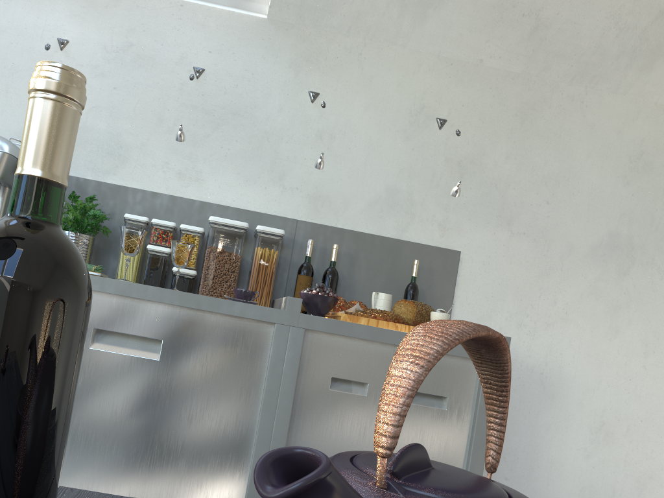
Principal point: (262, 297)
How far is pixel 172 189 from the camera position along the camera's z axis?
2527 millimetres

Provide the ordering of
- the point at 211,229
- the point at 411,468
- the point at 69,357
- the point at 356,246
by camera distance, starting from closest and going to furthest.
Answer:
the point at 411,468 → the point at 69,357 → the point at 211,229 → the point at 356,246

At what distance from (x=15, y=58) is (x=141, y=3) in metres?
0.61

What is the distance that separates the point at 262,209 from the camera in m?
2.55

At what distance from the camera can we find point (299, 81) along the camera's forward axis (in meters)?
2.58

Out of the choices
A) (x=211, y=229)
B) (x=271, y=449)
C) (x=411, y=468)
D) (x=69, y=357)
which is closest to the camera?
(x=411, y=468)

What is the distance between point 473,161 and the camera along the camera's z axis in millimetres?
2637

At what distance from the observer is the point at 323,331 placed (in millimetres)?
1984

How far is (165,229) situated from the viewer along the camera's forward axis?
7.79ft

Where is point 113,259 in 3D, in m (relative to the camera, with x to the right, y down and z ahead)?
(-0.65, -0.17, 2.49)

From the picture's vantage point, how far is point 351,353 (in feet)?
6.61

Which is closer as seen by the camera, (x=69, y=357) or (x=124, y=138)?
(x=69, y=357)

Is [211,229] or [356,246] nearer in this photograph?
[211,229]

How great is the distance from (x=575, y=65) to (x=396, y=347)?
66.9 inches

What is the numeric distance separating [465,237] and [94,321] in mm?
1701

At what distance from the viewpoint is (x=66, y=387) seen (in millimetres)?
357

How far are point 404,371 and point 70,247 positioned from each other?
22 centimetres

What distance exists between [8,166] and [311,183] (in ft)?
4.13

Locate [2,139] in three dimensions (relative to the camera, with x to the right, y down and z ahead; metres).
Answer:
(-0.97, -0.59, 2.13)

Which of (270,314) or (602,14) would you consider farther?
(602,14)

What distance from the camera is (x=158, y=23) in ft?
8.34

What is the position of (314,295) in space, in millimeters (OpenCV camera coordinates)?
(188, -7, 2020)

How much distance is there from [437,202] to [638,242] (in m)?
0.99
